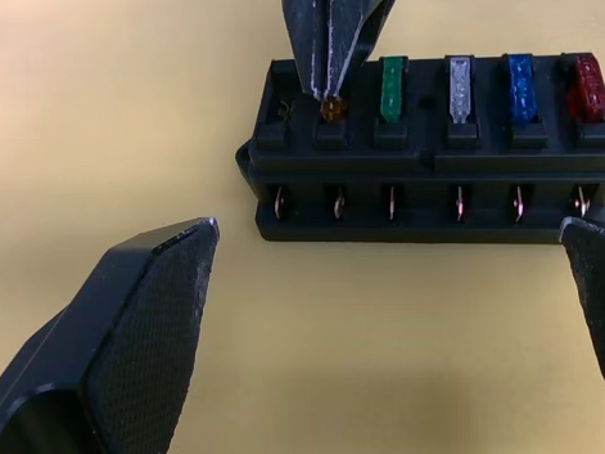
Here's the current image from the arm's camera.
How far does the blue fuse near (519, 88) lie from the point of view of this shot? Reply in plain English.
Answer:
11.8 centimetres, roughly.
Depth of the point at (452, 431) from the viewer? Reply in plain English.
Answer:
It's about 11.1 centimetres away.
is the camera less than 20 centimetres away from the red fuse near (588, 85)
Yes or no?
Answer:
Yes.
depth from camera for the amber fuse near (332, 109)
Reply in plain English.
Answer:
The depth is 12.2 centimetres.
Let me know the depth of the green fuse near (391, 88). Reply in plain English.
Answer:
Maybe 12.2 centimetres.
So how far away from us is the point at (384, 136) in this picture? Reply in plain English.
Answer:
Somewhere near 11.8 centimetres.
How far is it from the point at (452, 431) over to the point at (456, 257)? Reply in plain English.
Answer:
About 4.4 centimetres apart.
